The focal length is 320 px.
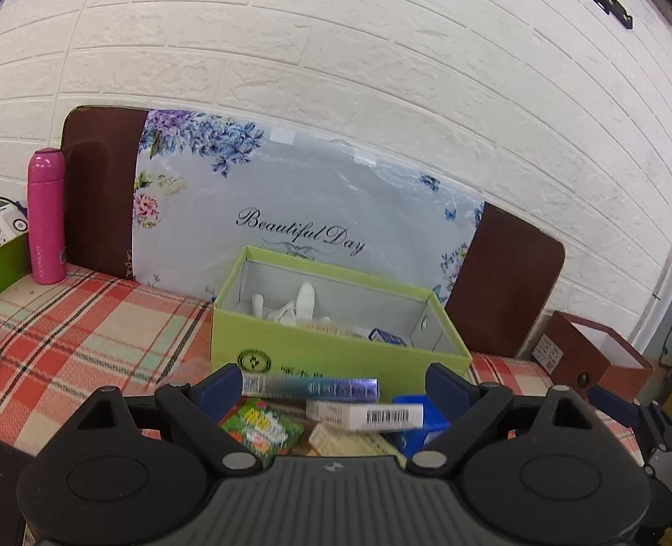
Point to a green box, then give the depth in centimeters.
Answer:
[337, 354], 30.1 centimeters

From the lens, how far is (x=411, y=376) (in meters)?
0.319

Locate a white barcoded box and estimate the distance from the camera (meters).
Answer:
(365,414), 0.213 meters

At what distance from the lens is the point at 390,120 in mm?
383

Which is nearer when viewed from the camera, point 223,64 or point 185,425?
point 185,425

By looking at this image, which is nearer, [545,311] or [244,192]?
[244,192]

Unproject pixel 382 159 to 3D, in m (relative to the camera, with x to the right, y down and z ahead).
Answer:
(0.060, -0.145, 0.392)

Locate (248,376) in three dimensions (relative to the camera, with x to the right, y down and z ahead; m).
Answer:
(-0.079, 0.094, 0.274)

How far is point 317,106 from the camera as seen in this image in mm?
370

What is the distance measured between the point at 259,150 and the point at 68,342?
0.320m

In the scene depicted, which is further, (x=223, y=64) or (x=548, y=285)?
(x=548, y=285)

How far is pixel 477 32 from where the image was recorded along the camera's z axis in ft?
1.079

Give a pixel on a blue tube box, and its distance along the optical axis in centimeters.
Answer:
[311,388], 27.9 centimeters

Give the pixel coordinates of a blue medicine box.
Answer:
[433,422]

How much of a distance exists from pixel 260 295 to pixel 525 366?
0.473m

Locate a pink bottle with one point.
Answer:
[44,215]

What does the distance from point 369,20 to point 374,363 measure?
0.418 meters

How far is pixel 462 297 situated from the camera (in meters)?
0.472

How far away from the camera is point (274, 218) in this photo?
15.78 inches

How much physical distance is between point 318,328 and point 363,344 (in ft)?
0.352

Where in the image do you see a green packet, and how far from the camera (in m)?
[262, 428], 0.253 m

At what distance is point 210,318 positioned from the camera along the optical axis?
0.396m

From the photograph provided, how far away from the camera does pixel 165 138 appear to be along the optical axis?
1.129 ft
